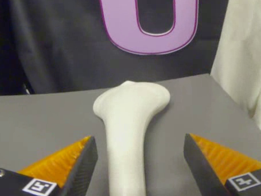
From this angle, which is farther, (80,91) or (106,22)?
(106,22)

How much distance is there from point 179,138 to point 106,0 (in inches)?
16.96

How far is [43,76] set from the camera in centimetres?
49.5

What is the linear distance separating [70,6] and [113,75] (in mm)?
281

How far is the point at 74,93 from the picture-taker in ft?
1.194

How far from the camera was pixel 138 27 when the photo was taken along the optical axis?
0.500 meters

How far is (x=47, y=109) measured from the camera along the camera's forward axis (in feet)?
1.072

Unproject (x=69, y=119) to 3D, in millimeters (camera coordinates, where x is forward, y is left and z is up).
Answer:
(299, 100, -44)

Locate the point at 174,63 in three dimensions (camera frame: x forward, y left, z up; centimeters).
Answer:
(57.8, -14.1, 12.3)

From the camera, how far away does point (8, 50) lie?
0.409 meters

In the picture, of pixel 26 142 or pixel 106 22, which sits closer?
pixel 26 142

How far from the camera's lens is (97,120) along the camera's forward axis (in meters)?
0.293

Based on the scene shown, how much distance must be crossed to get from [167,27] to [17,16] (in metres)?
0.418

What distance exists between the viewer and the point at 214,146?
126mm

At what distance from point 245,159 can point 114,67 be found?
526mm

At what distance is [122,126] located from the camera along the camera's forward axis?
216 millimetres

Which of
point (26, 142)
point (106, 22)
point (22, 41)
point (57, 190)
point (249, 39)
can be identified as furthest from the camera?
point (106, 22)
